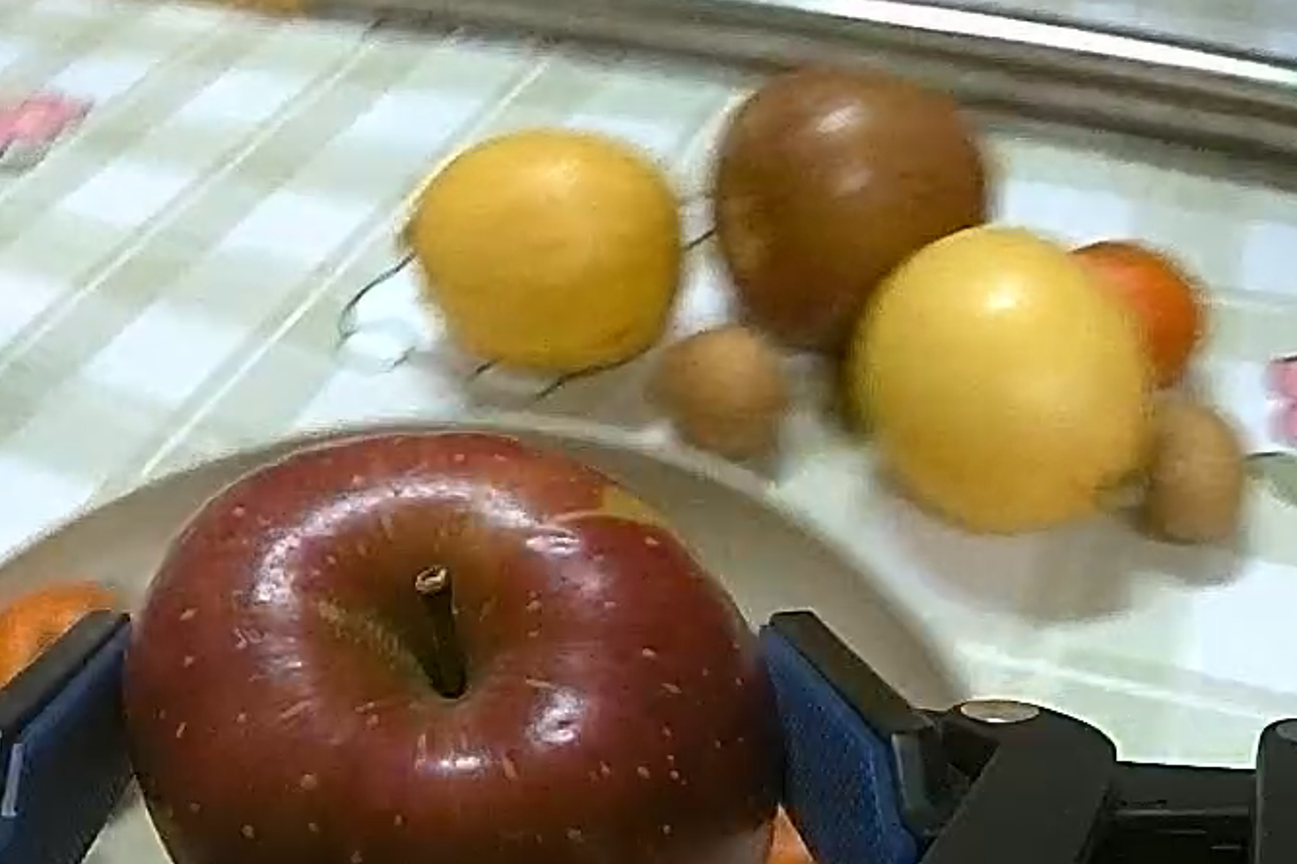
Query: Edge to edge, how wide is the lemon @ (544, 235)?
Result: roughly 2.3 inches
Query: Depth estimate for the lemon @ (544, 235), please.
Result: roughly 12.3 inches
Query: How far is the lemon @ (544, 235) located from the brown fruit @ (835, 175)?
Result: roughly 2.5 inches
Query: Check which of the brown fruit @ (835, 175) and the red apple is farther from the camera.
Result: the brown fruit
